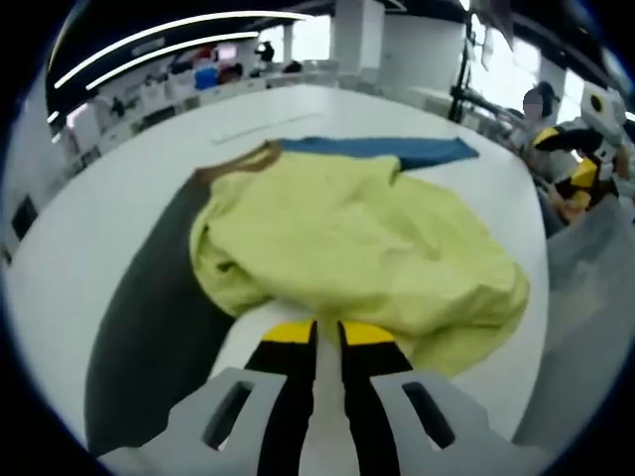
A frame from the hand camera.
Estimate the distance between the camera and the brown collar at (238, 164). A rough figure will do. Reply in plain English. It's 264 millimeters away.
Depth order question: does the blue sleeve at (397, 149) come after the spot at (387, 201) going away from the camera? Return a boolean. true
What's the depth to the spot at (243, 276)? A rough figure will do. Reply in plain English. The camera is 138 millimeters from the spot at (243, 276).
Tell me the distance from the viewpoint to the spot at (221, 142). A rough figure will do. Reply in plain English. Roughly 351 millimeters from the viewpoint.
Camera-to-spot at (185, 176) range? A rough figure will do. Reply in plain English. The depth is 262 millimeters.
the depth at the spot at (317, 169)? A rough figure will do. Reply in plain English. It's about 261 millimeters away.
For this image, determine the depth of the spot at (168, 99). A rough figure will do. Reply in plain English. Roughly 1346 millimeters from the viewpoint.
